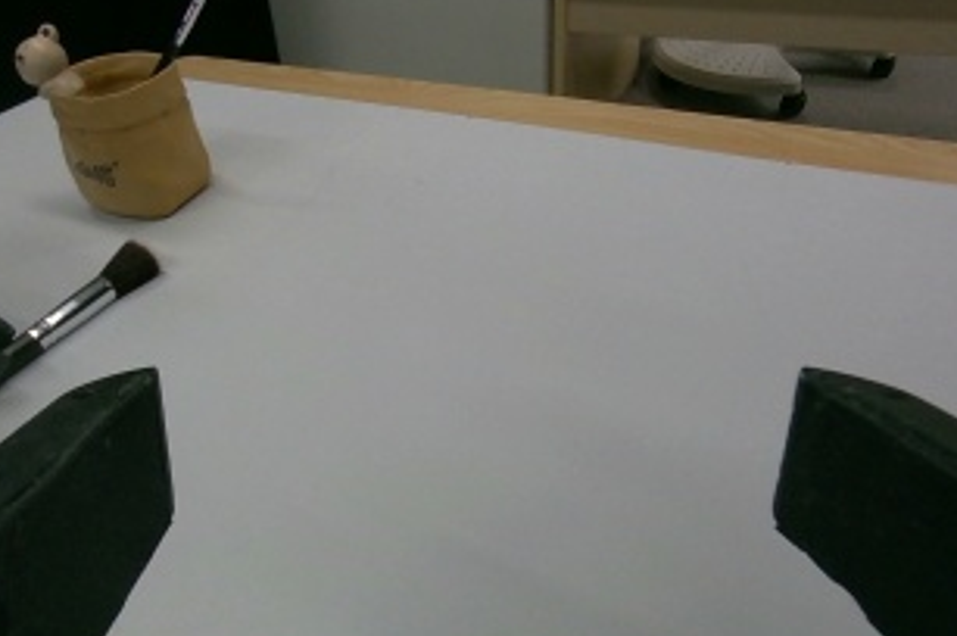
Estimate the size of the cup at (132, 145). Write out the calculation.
True size ≈ 10.3 cm
Opposite edges: (102, 56), (156, 215)
Size in the image = √((156 - 102)² + (215 - 56)²) = 168 px
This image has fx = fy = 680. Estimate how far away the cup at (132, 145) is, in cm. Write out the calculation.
Distance = focal length × true size / size in the image = 680 × 10.3 / 168 = 41.7 cm
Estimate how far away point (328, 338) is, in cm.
30.9
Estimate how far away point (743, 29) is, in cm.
126.7
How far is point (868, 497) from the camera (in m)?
0.078
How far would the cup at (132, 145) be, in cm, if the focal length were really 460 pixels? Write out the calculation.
Distance = focal length × true size / size in the image = 460 × 10.3 / 168 = 28.2 cm
